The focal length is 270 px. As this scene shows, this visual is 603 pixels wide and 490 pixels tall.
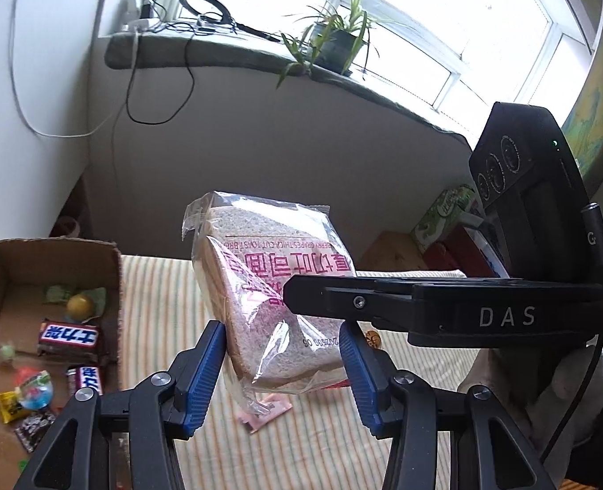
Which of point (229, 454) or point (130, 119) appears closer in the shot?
point (229, 454)

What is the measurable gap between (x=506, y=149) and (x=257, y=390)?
0.156 meters

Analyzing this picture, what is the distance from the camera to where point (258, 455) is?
7.03 inches

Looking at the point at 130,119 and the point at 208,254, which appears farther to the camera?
the point at 130,119

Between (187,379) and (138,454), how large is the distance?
0.106 ft

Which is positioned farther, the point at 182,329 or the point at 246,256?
the point at 182,329

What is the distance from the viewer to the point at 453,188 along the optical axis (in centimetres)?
87.1

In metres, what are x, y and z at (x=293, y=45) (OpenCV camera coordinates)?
(-0.009, -0.390, 0.430)

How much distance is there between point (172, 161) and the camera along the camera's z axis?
22.02 inches

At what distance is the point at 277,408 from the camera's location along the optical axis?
213 millimetres

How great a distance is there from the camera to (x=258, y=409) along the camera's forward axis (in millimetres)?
196

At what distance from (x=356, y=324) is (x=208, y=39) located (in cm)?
57.2

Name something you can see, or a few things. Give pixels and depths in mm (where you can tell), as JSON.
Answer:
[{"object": "plant", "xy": [334, 45], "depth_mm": 486}, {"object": "pink sachet", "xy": [272, 413], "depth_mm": 208}, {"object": "striped table", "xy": [157, 298], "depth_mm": 242}, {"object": "open cardboard box", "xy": [46, 254]}]

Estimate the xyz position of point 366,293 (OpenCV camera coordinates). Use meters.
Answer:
(0.022, 0.016, 0.090)

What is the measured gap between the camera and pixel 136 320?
21.8 cm

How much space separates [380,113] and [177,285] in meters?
0.599

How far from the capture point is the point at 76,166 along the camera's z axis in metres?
0.423

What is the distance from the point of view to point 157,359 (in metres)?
0.202
